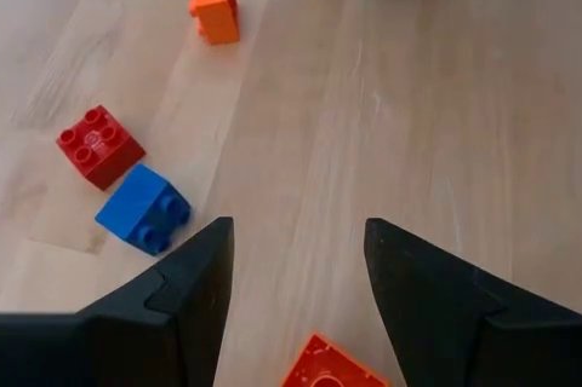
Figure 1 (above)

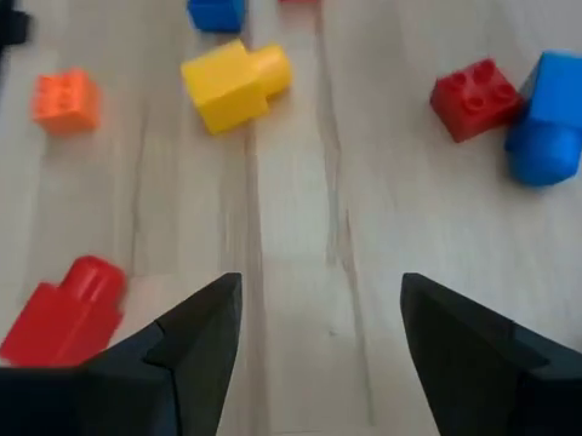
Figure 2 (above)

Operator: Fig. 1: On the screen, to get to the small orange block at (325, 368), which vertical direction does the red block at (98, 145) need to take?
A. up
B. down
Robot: B. down
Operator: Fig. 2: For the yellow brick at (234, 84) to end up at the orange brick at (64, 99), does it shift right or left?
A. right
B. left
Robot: B. left
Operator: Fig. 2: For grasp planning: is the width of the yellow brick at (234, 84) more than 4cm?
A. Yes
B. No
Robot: A. Yes
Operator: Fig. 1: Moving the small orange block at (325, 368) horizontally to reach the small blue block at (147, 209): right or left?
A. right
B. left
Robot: B. left
